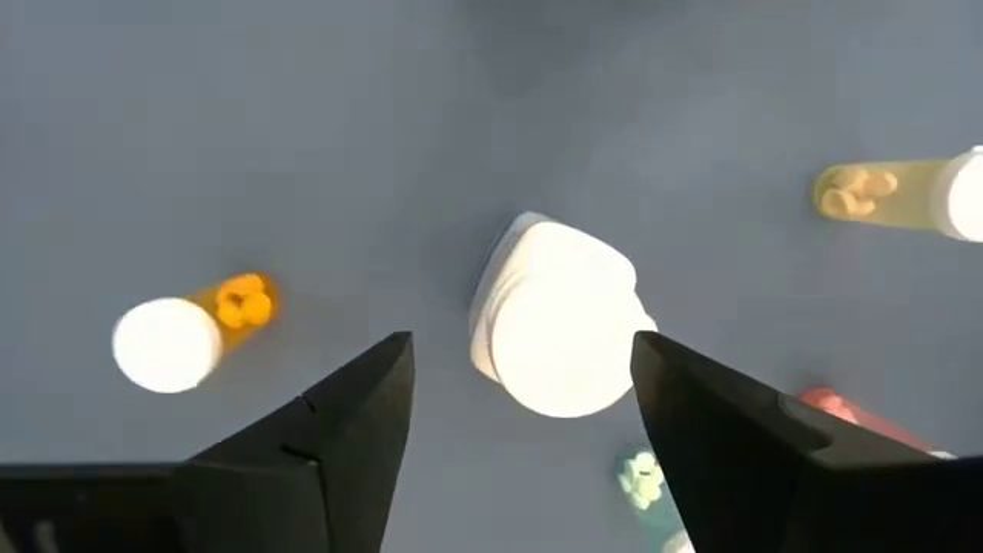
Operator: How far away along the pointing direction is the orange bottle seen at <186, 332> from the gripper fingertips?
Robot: 1.1 inches
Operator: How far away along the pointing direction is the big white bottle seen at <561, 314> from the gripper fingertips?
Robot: 0.5 inches
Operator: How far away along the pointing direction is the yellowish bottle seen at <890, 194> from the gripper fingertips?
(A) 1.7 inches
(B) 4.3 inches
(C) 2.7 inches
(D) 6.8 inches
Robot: C
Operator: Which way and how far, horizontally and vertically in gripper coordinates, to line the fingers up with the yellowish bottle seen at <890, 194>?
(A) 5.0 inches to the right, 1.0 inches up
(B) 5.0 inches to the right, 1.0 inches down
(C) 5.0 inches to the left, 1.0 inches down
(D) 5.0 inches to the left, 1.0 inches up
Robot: A
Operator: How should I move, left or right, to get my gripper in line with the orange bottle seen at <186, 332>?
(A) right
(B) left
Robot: B
